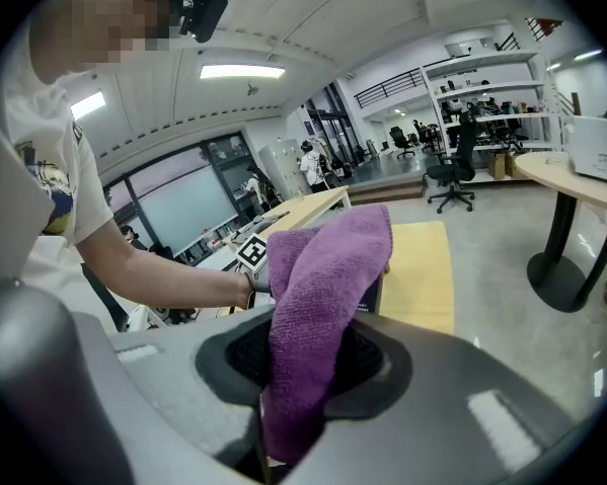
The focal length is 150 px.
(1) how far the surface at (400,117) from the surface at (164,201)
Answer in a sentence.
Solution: The actual distance between the surface at (400,117) and the surface at (164,201) is close to 8945 millimetres.
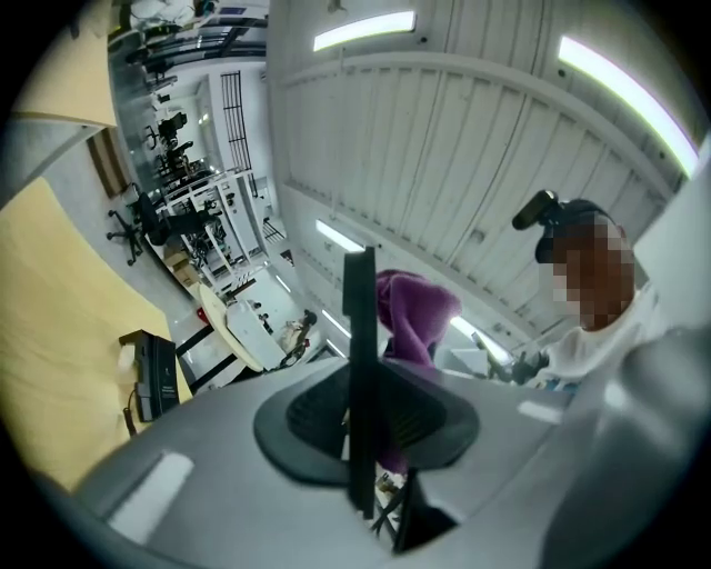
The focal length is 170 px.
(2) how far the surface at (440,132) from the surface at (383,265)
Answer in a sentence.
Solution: The actual distance between the surface at (440,132) and the surface at (383,265) is close to 1824 millimetres.
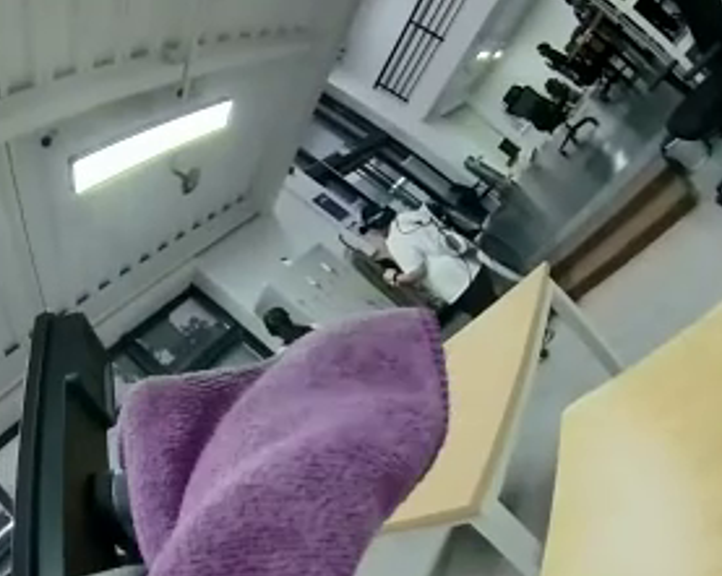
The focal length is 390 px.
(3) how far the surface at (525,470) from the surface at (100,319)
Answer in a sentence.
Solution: The actual distance between the surface at (525,470) and the surface at (100,319) is close to 2976 millimetres.
